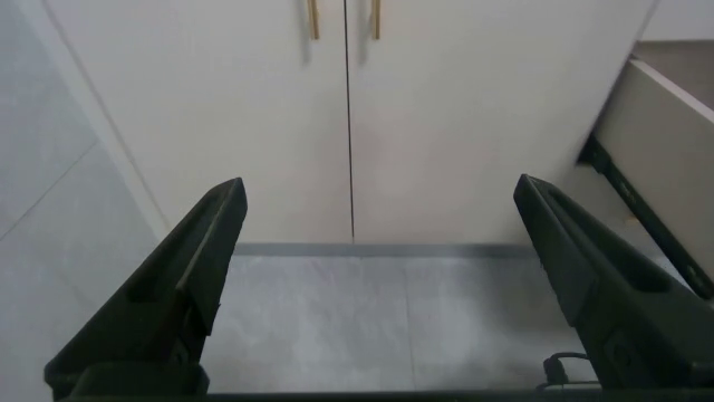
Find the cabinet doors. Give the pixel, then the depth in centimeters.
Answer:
(347,112), 59.9 centimeters

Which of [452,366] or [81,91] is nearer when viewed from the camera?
[81,91]

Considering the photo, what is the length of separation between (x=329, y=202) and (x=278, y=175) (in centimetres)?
11.7

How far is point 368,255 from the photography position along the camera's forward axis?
95.7 cm

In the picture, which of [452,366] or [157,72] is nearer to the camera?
[157,72]

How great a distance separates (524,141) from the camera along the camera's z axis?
0.639 metres

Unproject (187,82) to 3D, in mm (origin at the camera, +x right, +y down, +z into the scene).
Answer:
(-256, -186, 557)

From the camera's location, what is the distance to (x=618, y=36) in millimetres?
515

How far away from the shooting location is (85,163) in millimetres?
587

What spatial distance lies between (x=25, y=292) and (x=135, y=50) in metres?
0.361

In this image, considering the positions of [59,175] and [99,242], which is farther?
[99,242]

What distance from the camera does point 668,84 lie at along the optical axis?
19.86 inches

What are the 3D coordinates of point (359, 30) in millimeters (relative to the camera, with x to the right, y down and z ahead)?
(5, -241, 508)

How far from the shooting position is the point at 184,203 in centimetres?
73.1

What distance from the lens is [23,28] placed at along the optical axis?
0.480 m

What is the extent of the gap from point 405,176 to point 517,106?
0.223m

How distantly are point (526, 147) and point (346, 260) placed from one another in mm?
506

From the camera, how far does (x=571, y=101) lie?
23.04 inches
